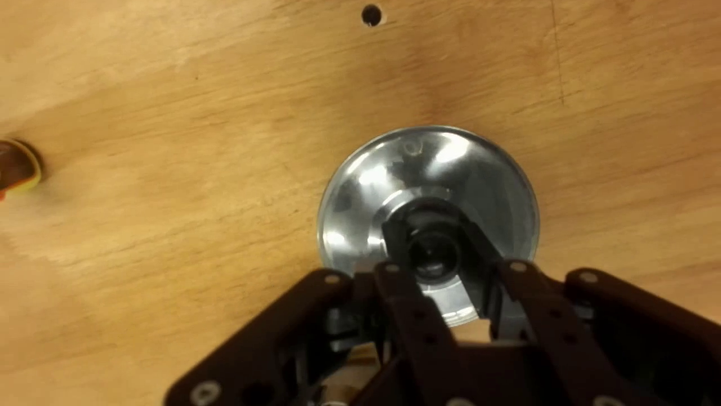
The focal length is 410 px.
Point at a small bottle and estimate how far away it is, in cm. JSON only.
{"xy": [21, 171], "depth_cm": 21.4}
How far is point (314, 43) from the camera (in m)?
0.20
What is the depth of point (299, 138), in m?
0.22
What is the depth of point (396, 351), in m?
0.09
